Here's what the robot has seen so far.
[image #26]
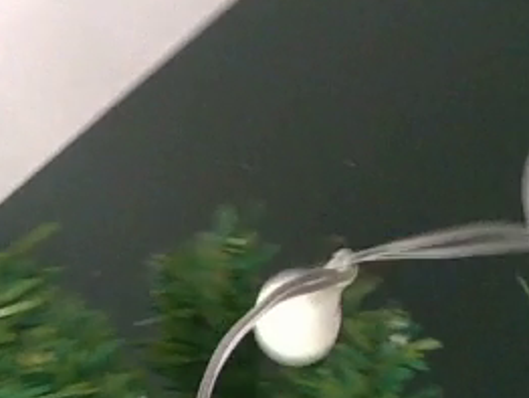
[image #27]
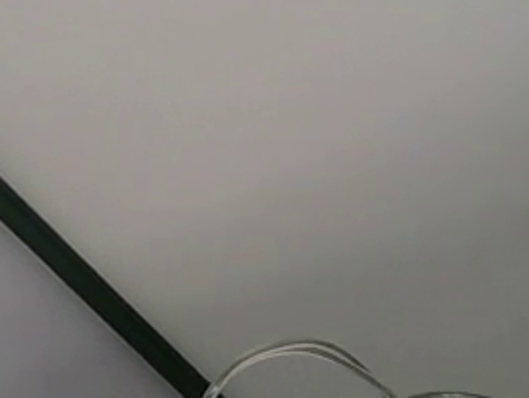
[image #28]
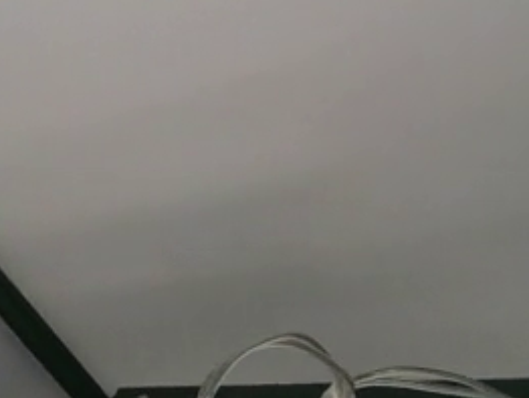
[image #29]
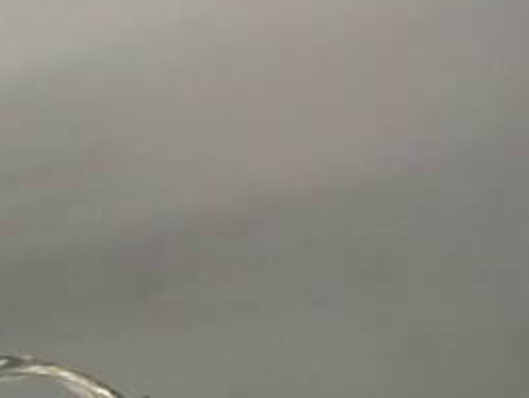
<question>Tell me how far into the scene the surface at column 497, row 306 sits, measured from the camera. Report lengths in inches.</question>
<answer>23.9 inches.</answer>
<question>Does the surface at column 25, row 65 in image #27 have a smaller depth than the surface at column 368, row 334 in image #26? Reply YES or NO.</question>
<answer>NO.</answer>
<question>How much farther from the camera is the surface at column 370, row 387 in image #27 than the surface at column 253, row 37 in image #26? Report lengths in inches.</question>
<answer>10.8 inches.</answer>
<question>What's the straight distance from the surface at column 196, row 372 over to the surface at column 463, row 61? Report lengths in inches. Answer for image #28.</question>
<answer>21.4 inches.</answer>
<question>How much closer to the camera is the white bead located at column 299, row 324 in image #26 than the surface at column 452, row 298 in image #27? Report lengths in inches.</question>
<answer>26.4 inches.</answer>
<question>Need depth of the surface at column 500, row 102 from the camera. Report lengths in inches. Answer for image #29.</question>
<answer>19.9 inches.</answer>
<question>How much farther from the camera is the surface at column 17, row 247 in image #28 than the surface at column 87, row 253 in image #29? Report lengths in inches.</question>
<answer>11.2 inches.</answer>
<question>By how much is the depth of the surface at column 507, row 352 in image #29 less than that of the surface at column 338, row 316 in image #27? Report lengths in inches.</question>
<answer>9.9 inches.</answer>
